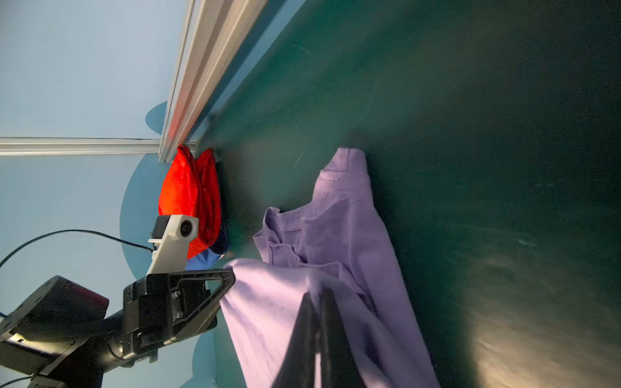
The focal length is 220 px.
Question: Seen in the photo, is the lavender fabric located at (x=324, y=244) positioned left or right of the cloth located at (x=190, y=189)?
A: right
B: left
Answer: A

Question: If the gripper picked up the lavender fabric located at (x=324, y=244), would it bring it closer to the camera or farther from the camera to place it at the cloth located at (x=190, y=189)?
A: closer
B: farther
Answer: B

